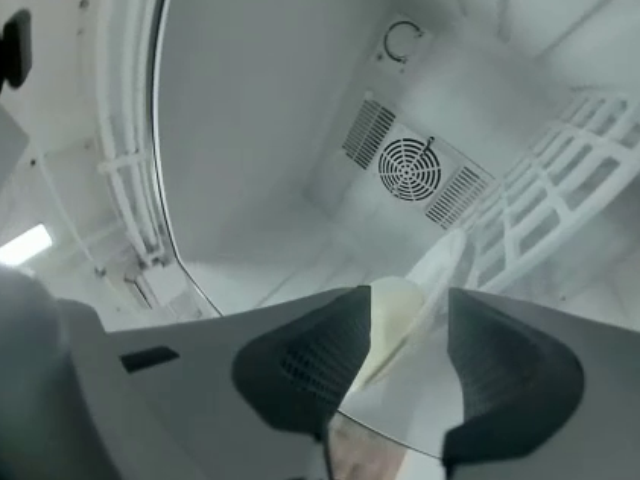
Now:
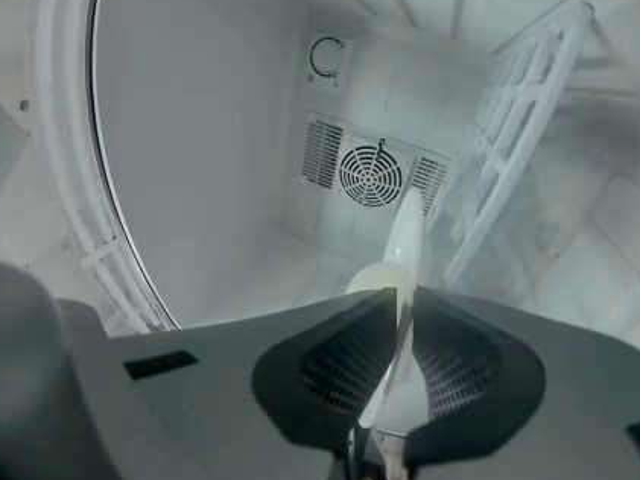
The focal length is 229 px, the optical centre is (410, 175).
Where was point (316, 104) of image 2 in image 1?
[377, 84]
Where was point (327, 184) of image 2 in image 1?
[364, 164]
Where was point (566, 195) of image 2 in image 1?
[590, 244]
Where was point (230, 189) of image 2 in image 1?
[270, 143]
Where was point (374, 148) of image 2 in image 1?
[422, 144]
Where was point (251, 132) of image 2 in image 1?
[307, 94]
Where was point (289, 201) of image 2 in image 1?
[321, 169]
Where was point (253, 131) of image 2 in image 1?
[309, 93]
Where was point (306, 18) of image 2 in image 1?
out of view
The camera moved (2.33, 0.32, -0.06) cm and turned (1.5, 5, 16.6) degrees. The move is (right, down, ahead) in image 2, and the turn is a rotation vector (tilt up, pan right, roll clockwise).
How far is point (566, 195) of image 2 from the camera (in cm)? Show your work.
Same point in image 1: (590, 244)
Lens distortion: too large to triangulate
Depth by eye ≈ 24.9 cm
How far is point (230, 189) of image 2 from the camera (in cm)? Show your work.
Same point in image 1: (270, 143)
Lens distortion: too large to triangulate
Depth by eye ≈ 21.8 cm
